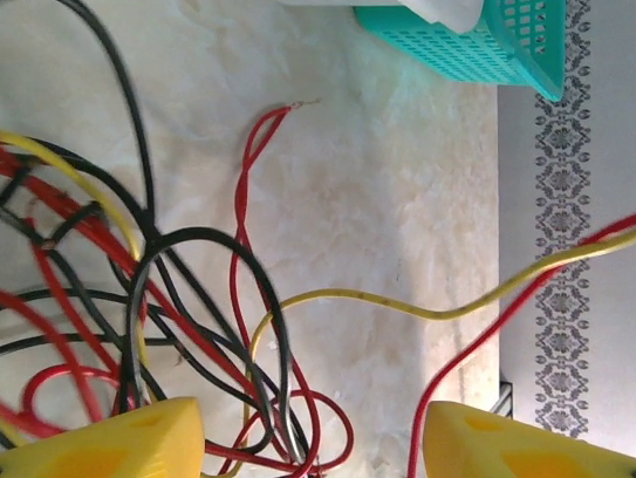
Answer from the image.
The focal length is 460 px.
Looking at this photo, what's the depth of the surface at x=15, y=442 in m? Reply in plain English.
About 0.152 meters.
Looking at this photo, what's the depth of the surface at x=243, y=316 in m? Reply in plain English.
About 0.245 meters.
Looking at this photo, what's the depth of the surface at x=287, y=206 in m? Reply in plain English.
About 0.279 meters.
